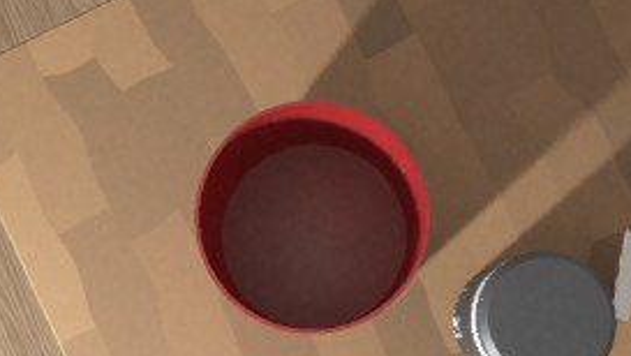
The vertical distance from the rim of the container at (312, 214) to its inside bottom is 10.4 cm.
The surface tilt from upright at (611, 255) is 1 degree.
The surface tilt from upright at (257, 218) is 90 degrees.
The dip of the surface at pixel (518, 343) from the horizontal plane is 0 degrees.
